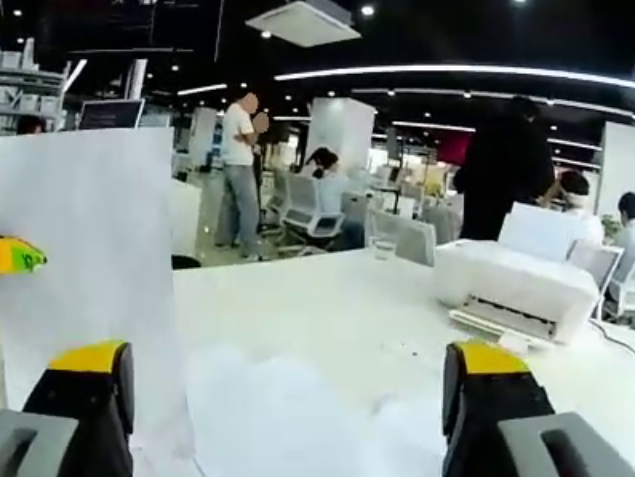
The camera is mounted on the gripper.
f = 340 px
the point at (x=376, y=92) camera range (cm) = 527
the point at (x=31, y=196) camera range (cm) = 18
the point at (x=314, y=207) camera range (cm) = 327
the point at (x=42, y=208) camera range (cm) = 18
